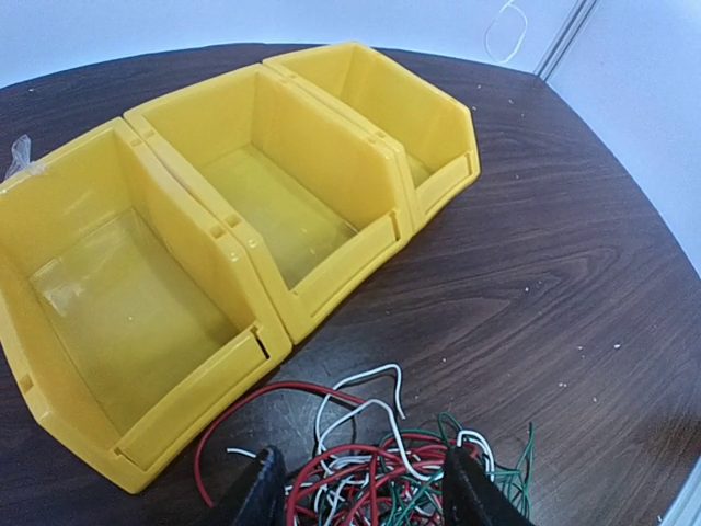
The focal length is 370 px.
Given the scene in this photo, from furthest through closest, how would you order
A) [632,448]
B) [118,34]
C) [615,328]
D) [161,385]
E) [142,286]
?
[118,34] > [615,328] > [632,448] > [142,286] > [161,385]

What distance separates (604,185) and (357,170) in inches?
17.60

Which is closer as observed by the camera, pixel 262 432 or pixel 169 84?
pixel 262 432

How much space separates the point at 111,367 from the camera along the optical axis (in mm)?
184

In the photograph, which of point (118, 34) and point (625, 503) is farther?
point (118, 34)

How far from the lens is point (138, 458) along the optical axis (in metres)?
0.14

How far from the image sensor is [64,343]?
0.18m

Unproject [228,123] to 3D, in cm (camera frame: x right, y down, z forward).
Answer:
(-10.6, -12.1, 26.8)

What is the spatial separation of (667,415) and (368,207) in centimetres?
37.8

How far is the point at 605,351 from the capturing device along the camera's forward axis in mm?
298

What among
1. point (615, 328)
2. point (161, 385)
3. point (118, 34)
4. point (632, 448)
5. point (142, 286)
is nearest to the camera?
point (161, 385)

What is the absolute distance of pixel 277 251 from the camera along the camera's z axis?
25.8 cm

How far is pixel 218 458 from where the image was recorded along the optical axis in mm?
180

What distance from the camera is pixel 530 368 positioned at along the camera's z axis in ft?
0.87

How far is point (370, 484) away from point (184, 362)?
5.04 inches

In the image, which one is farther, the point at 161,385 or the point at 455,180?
the point at 455,180

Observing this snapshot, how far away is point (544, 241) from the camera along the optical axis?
353 millimetres

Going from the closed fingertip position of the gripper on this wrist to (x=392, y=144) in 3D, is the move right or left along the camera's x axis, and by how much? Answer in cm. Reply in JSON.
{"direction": "right", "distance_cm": 2.1}

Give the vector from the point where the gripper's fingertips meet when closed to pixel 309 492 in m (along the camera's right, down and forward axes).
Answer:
(-0.028, 0.064, 0.080)

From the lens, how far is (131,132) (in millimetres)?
184

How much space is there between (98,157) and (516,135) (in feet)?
1.60

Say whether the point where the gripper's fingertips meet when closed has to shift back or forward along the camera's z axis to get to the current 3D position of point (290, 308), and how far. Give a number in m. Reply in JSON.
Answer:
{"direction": "forward", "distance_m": 0.098}

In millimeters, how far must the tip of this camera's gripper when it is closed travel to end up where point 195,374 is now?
105

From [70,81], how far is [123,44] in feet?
0.31

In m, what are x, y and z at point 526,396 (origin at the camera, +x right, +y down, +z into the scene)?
(0.127, 0.093, 0.252)

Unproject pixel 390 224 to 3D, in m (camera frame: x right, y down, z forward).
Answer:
(0.021, -0.034, 0.246)

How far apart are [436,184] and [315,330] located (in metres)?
0.15
